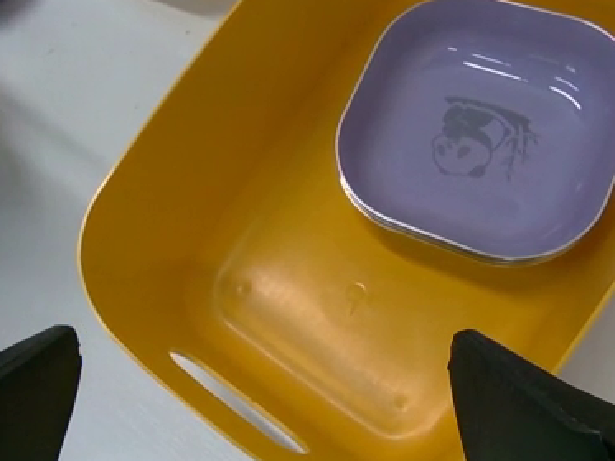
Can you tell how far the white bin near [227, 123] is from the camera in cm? I can't tell, because I don't see any white bin.
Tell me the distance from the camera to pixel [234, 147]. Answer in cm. About 37.4 centimetres.
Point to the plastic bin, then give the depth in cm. [289, 315], 38.0 centimetres
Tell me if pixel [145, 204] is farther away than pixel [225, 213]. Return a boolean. False
